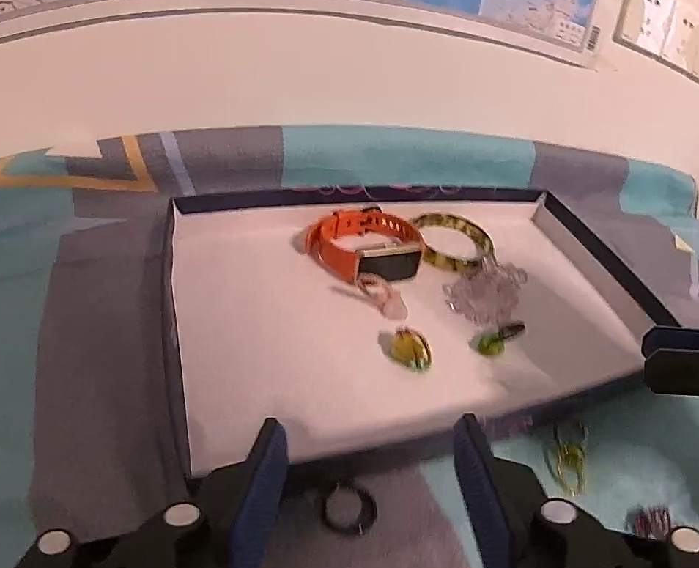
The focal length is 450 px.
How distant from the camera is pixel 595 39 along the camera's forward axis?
0.370m

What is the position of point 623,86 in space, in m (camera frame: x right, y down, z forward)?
(0.314, -0.236, 0.418)

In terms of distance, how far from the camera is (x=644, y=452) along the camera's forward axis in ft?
0.644

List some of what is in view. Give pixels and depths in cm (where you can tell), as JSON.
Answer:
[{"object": "yellow-green charm", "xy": [411, 349], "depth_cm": 22.2}, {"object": "green charm", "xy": [494, 341], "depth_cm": 23.5}, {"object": "mottled bangle", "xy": [453, 240]}, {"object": "white tray", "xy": [171, 316], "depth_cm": 19.5}, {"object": "pink pendant", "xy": [384, 294], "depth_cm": 25.4}, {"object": "orange watch", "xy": [358, 240]}]

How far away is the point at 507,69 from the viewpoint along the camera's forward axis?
37.1 centimetres

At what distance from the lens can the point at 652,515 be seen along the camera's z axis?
0.536ft

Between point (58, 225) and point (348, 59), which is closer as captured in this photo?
point (58, 225)

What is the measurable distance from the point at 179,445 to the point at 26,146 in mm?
286

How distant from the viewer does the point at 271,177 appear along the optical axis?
345 mm

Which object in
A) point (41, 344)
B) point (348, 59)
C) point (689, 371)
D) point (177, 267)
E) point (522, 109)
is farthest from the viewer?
point (522, 109)

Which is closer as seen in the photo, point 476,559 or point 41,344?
point 476,559

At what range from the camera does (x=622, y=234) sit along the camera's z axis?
15.25 inches

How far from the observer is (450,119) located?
388 mm

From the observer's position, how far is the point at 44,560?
0.182ft

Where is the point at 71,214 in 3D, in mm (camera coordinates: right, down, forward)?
(-218, -58, 303)

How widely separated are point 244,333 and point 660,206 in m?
0.592

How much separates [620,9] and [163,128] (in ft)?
1.518

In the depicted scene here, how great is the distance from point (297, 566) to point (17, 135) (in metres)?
0.347
